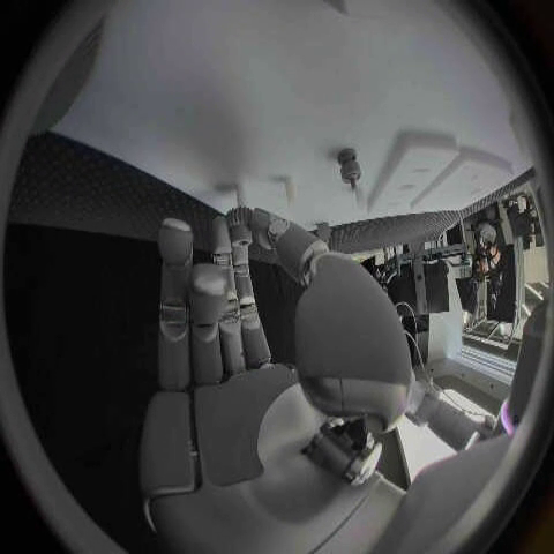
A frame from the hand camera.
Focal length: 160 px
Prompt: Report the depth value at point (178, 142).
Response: 6.3 centimetres.

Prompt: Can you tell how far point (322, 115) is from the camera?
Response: 6.2 centimetres.

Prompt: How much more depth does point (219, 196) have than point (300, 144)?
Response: 4.2 centimetres.

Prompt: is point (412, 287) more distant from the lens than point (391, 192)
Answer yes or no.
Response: Yes.

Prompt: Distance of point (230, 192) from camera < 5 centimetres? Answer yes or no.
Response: No.

